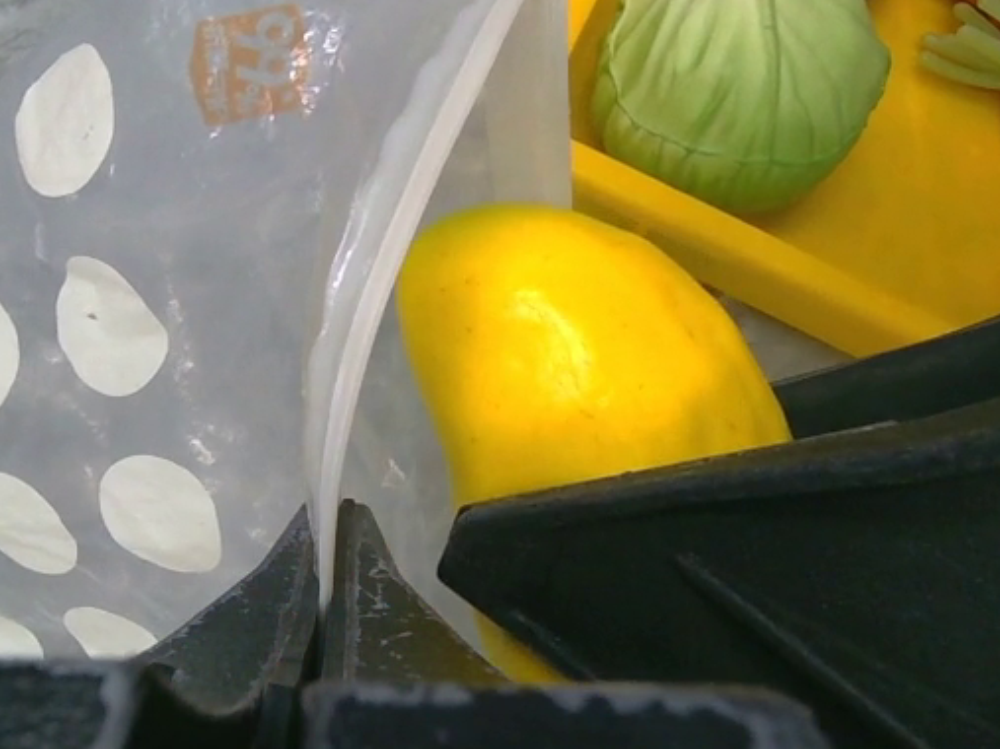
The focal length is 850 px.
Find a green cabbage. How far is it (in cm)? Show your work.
Position in the image: (746, 58)
Endpoints: (622, 3), (866, 115)
Span in pixels = √((866 − 622)² + (115 − 3)²) = 268 px
Real span ≈ 9.1 cm
Depth = focal length × real span ÷ span in pixels = 850 × 9.1 ÷ 268 = 28.9 cm
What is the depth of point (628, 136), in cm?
29.6
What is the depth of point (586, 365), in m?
0.124
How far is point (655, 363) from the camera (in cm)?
12.4
